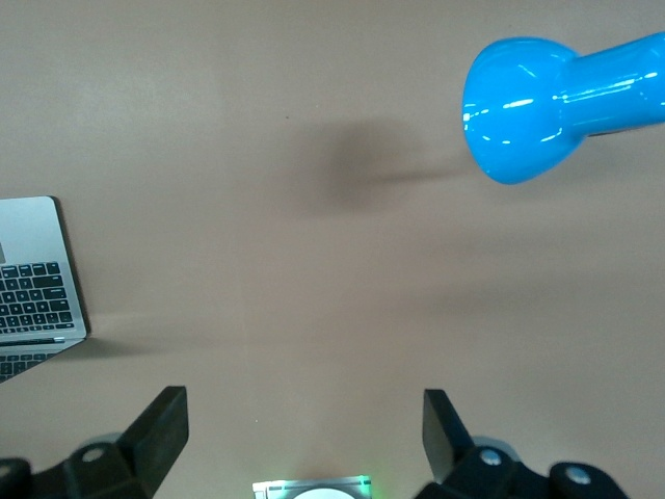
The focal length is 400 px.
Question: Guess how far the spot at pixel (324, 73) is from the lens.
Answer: I'd say 52.0 cm.

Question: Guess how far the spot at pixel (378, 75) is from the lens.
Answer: I'd say 52.3 cm.

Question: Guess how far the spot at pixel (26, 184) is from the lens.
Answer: I'd say 54.2 cm.

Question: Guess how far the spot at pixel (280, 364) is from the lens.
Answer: I'd say 61.9 cm.

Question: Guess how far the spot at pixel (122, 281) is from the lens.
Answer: I'd say 57.9 cm.

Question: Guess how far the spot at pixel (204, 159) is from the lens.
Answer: I'd say 54.1 cm.

